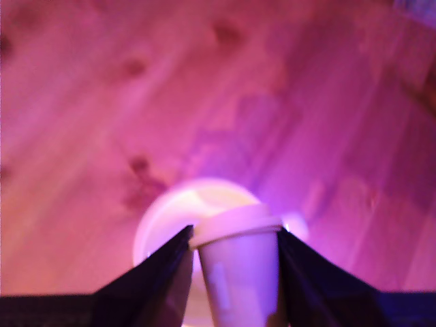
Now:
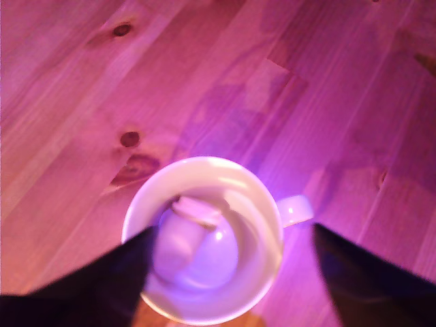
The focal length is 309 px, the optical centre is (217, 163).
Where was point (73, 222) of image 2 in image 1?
[87, 241]
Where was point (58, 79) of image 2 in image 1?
[74, 112]
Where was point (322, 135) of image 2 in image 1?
[315, 157]
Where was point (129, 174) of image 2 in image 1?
[137, 196]
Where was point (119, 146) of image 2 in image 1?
[129, 171]
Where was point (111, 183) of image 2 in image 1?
[121, 205]
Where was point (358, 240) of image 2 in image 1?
[353, 256]
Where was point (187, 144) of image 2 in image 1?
[191, 168]
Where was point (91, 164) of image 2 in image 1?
[103, 188]
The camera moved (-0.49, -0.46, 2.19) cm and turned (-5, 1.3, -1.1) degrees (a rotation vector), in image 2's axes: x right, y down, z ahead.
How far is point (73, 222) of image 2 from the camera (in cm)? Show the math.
Match in image 1: (87, 241)
Lens distortion: small
Corrected for the turn = (87, 241) rotated by (5, -1.3, 1.1) degrees = (80, 211)
Parallax in y = 211 − 222 = -11 px
Pixels from centre = 211 − 163 = 48 px
Depth = (focal length × move down − pixels from centre × move ahead) / parallax = (309 × (-0.46) − 48 × 2.19) / (-11) = (-142.14 − 105.12) / (-11) = -247.26 / (-11) = 22.5 cm
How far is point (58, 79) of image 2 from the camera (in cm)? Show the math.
Match in image 1: (74, 112)
Lens distortion: small
Corrected for the turn = (74, 112) rotated by (5, -1.3, 1.1) degrees = (64, 80)
Parallax in x = 64 − 58 = 6 px, too small to triangulate
Depth ≈ 26.3 cm
